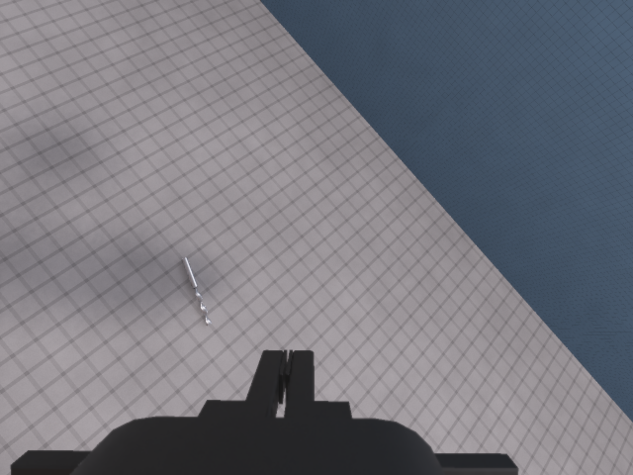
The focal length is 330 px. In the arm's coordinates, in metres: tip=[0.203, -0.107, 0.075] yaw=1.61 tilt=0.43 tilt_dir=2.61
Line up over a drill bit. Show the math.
Drill bit: pixel (195, 286)
Where the gripper would land: (262, 350)
Gap right in the image ≈ -0.054 m
Gap up in the image ≈ 0.047 m
Image right, in the arm's axes = (cos(yaw), sin(yaw)) = (cos(1.61), sin(1.61)) = (-0.039, 0.999)
Image up, in the arm's axes = (-sin(yaw), cos(yaw)) = (-0.999, -0.039)
Move = gap right · image right + gap up · image up = -0.054 · (-0.039, 0.999) + 0.047 · (-0.999, -0.039) = (-0.045, -0.056) m
Goal = tip + move = (0.203, -0.107) + (-0.045, -0.056) = (0.158, -0.163) m
Distance to move = √((-0.045)² + (-0.056)²) = 0.072 m
Lined up to begin with (within 0.02 m)? 0.072 ≥ 0.02, so no
